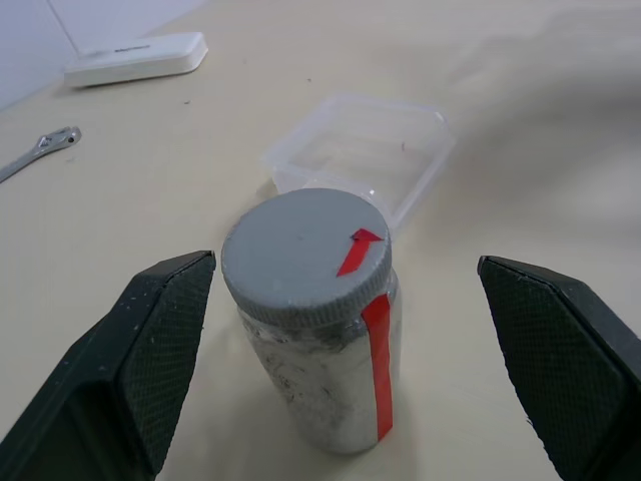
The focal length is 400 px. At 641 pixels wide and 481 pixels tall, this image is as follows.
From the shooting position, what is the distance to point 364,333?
10.5 centimetres

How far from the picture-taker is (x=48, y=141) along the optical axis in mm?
392

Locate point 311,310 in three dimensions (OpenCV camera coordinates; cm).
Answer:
(-0.2, 1.6, 9.4)

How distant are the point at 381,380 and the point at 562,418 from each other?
0.208 feet

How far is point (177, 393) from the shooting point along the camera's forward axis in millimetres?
75

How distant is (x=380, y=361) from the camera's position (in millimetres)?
120

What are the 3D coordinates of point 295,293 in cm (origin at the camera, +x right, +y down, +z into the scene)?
(-0.6, 1.2, 9.7)

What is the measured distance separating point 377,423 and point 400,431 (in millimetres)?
18

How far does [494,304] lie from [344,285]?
3.7cm

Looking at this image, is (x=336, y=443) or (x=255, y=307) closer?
(x=255, y=307)

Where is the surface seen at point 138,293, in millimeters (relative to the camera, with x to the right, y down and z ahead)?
(-33, 9, 72)

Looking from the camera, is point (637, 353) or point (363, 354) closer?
point (637, 353)

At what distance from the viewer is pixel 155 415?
0.220ft

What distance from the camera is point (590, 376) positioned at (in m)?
0.063

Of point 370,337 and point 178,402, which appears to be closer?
point 178,402

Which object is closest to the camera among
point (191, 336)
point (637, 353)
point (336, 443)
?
point (637, 353)

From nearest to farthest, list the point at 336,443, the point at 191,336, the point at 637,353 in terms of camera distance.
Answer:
the point at 637,353 → the point at 191,336 → the point at 336,443

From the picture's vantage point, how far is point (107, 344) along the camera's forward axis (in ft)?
0.202

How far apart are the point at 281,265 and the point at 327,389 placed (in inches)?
1.69

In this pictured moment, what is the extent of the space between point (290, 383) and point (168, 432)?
0.172ft

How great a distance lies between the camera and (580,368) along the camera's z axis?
6.5 centimetres

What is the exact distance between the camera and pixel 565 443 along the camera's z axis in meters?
0.069

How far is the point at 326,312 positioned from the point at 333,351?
1.6 centimetres
